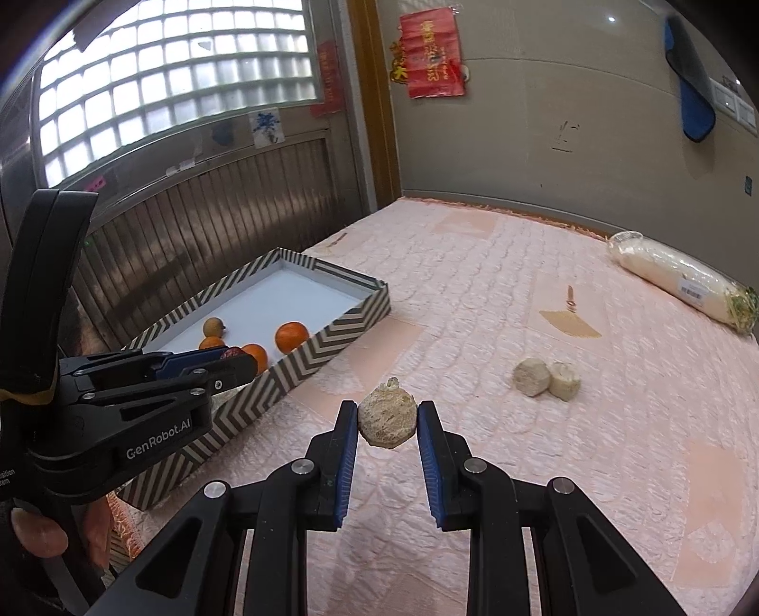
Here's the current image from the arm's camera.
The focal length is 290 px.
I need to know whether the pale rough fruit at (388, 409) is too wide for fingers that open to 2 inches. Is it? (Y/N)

N

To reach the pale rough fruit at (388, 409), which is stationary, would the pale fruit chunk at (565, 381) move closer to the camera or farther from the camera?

closer

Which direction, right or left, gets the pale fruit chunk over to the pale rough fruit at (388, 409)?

left

